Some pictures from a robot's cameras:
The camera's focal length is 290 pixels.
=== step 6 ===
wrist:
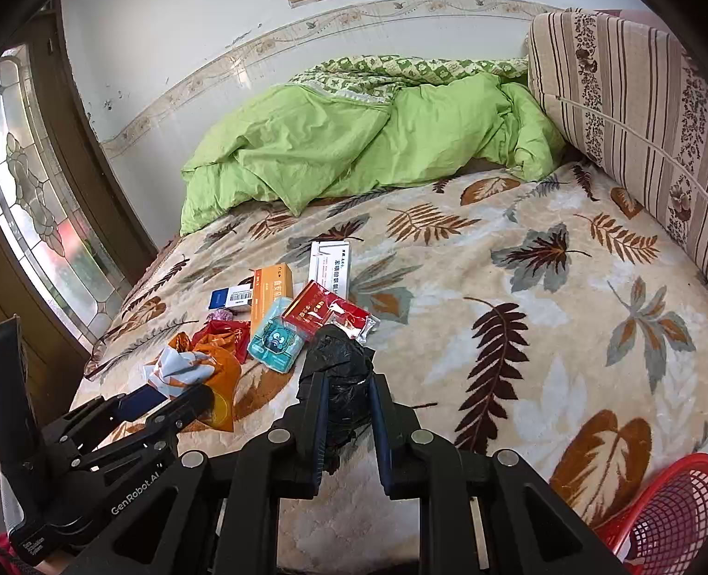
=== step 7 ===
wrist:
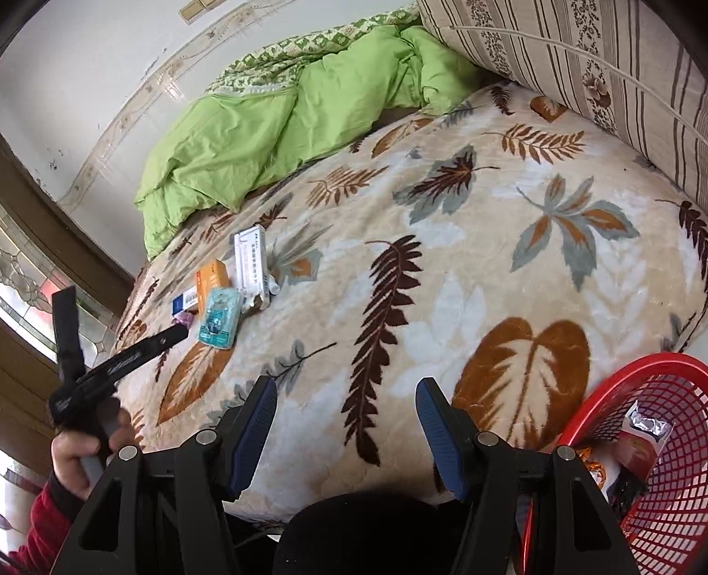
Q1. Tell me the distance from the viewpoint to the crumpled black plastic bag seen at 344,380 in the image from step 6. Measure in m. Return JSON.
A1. {"answer_m": 0.121}

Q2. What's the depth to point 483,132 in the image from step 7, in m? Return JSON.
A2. {"answer_m": 0.393}

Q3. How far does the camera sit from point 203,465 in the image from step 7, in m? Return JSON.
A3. {"answer_m": 0.058}

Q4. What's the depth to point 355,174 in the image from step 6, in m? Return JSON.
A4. {"answer_m": 0.640}

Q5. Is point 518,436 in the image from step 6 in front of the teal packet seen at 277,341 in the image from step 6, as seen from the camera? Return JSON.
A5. {"answer": true}

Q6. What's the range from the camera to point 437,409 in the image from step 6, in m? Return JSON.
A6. {"answer_m": 0.213}

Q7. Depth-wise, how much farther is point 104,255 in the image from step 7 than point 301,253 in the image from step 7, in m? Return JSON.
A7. {"answer_m": 0.539}

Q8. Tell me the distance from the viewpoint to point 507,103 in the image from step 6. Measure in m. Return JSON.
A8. {"answer_m": 0.534}

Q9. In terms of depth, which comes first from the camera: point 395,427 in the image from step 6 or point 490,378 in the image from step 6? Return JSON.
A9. {"answer": "point 395,427 in the image from step 6"}

